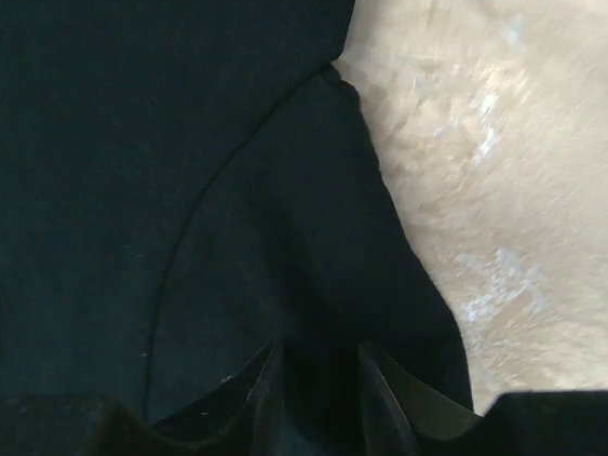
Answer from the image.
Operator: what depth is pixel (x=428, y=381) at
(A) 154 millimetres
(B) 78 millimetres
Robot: A
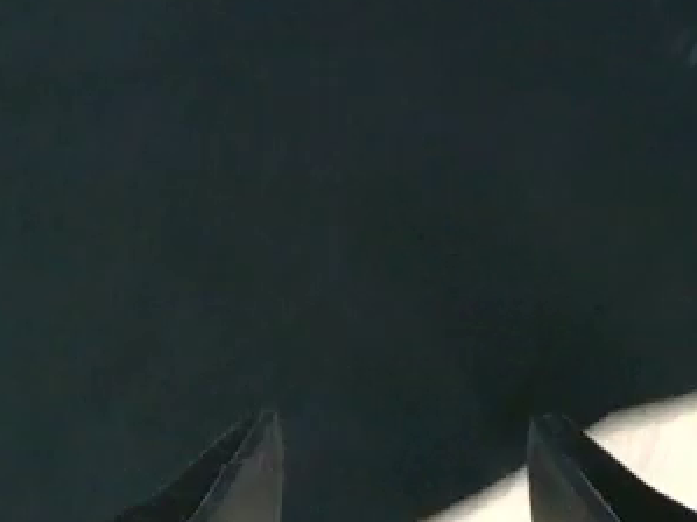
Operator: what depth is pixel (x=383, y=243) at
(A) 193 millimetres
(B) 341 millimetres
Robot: A
